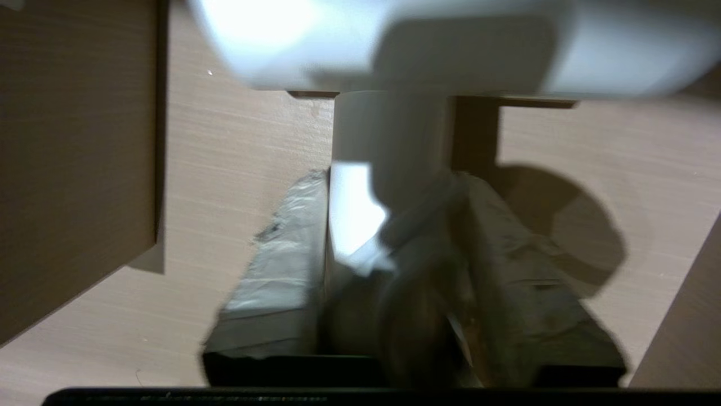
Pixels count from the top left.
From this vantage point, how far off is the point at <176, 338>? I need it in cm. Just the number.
19.8
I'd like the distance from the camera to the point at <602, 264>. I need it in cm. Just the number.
16.6
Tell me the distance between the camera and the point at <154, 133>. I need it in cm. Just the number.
17.2
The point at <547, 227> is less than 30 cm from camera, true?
Yes
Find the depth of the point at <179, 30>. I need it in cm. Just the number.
15.6
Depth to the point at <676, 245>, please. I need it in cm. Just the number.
15.8
